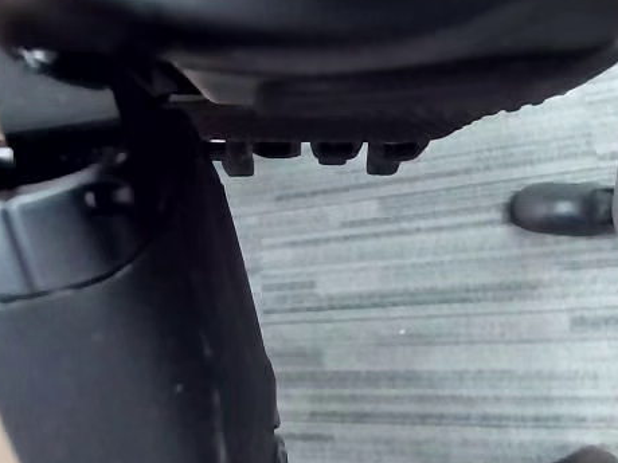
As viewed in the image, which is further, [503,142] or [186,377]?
[503,142]

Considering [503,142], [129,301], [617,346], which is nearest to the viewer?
[129,301]

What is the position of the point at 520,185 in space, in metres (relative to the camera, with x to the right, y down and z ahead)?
(0.284, -0.060, 0.577)

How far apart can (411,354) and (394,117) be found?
21.85 inches

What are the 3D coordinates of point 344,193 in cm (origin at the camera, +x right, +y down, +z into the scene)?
(5.5, -5.7, 64.1)

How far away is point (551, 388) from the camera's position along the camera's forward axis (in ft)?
1.727

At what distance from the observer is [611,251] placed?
53.6 centimetres

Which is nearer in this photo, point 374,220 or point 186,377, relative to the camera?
point 186,377

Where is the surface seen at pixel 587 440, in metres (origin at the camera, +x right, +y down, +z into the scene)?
(0.336, 0.254, 0.508)

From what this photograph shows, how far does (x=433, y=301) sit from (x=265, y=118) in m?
0.551

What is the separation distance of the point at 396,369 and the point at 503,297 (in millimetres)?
171

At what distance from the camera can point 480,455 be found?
532 millimetres

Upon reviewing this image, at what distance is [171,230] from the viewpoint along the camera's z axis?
4.5 centimetres

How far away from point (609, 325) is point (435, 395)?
8.84 inches

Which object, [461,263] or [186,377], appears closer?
[186,377]

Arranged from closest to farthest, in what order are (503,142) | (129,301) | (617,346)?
(129,301)
(617,346)
(503,142)

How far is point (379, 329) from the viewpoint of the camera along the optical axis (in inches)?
23.25

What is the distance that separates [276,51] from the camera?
0.159 feet

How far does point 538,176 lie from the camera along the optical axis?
1.881 ft

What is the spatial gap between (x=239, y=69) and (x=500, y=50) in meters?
0.031

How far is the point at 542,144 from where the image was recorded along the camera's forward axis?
0.579 m

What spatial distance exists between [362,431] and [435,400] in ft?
0.366

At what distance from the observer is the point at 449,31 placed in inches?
1.84
